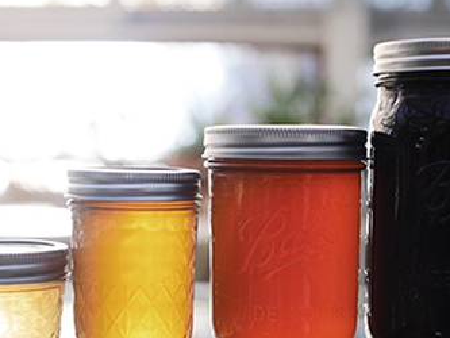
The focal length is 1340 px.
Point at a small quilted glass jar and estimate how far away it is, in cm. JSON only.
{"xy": [134, 261], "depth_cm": 72.9}
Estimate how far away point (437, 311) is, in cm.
71.7
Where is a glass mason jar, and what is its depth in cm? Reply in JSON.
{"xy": [285, 239], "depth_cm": 72.1}
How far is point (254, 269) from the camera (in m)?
0.728
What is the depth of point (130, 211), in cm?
72.8
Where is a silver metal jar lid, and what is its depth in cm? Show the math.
Position in the image: (284, 142)
Edges: (204, 142), (365, 142)
Span in pixels = 365 - 204 = 161 px
Actual span ~ 8.6 cm
Depth = focal length * actual span / span in pixels = 1340 * 8.6 / 161 = 71.6 cm
